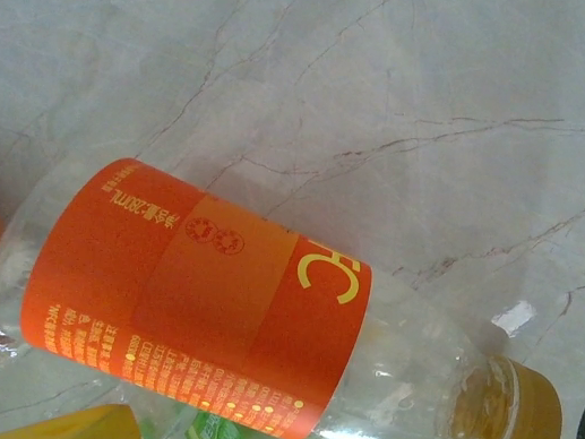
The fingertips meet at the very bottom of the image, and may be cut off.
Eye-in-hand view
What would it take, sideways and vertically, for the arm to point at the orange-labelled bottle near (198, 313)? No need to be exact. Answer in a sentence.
The move is 4 centimetres left and 1 centimetre up.

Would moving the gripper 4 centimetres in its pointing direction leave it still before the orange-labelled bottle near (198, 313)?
No.

